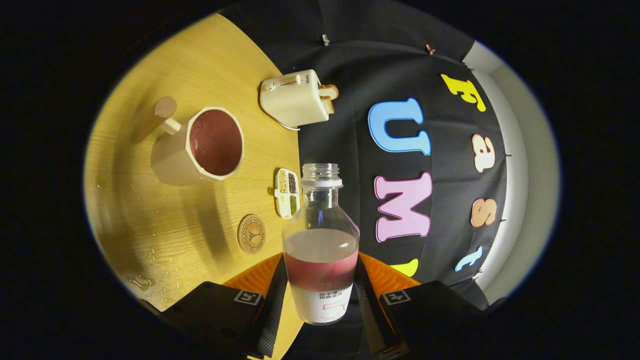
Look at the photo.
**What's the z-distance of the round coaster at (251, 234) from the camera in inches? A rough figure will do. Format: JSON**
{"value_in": 11}

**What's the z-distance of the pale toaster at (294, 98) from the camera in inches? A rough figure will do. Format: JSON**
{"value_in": 14}

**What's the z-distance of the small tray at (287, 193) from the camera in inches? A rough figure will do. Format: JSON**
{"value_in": 17}

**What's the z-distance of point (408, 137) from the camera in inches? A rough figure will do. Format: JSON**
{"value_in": 27}

